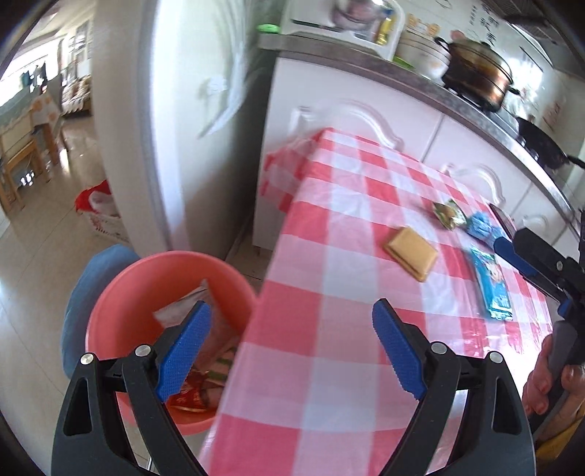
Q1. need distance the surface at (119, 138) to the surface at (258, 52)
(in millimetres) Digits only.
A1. 408

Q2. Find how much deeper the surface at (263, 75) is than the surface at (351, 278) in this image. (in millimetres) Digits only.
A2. 327

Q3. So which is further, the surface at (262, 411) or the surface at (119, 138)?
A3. surface at (119, 138)

